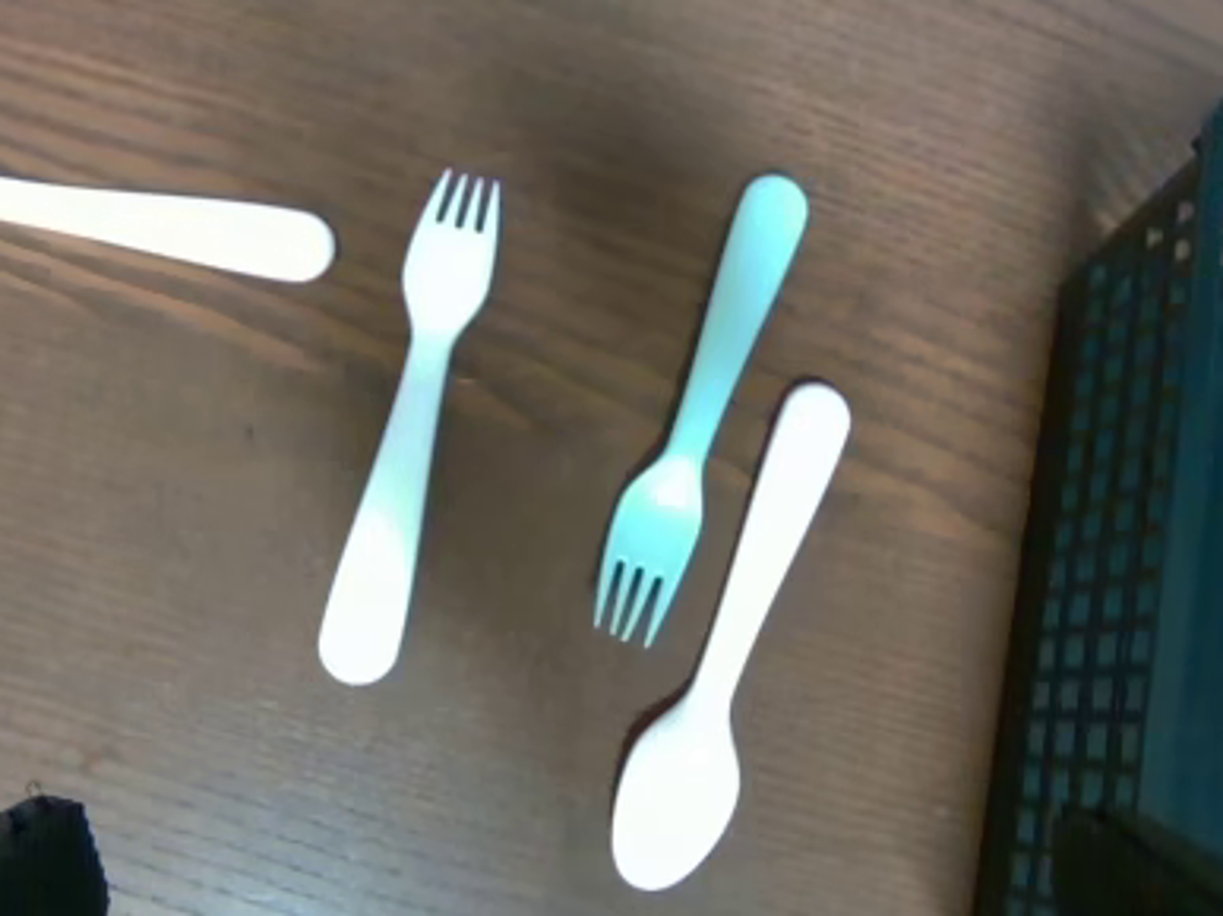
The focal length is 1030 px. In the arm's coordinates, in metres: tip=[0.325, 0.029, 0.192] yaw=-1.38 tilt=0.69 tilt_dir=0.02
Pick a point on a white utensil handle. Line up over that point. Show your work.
White utensil handle: pixel (244, 238)
Spot straight below the gripper: (454, 767)
Error right in the image ≈ -0.069 m
Error up in the image ≈ 0.153 m
Image right, in the arm's axes = (cos(yaw), sin(yaw)) = (cos(-1.38), sin(-1.38)) = (0.190, -0.982)
Image up, in the arm's axes = (-sin(yaw), cos(yaw)) = (0.982, 0.190)
Move = error right · image right + error up · image up = -0.069 · (0.190, -0.982) + 0.153 · (0.982, 0.190) = (0.137, 0.097) m
Goal = tip + move = (0.325, 0.029) + (0.137, 0.097) = (0.462, 0.126) m
Length of the move = √(0.137² + 0.097²) = 0.168 m
Lined up to begin with (within 0.02 m)? 0.168 ≥ 0.02, so no
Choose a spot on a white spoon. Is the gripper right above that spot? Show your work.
White spoon: pixel (677, 778)
Spot straight below the gripper: (454, 767)
Error right in the image ≈ 0.064 m
Error up in the image ≈ -0.003 m
Image right, in the arm's axes = (cos(yaw), sin(yaw)) = (cos(-1.38), sin(-1.38)) = (0.190, -0.982)
Image up, in the arm's axes = (-sin(yaw), cos(yaw)) = (0.982, 0.190)
Move = error right · image right + error up · image up = 0.064 · (0.190, -0.982) + (-0.003) · (0.982, 0.190) = (0.009, -0.063) m
Goal = tip + move = (0.325, 0.029) + (0.009, -0.063) = (0.334, -0.034) m
Length of the move = √(0.009² + (-0.063)²) = 0.064 m
Lined up (within 0.02 m)? 0.064 ≥ 0.02, so no
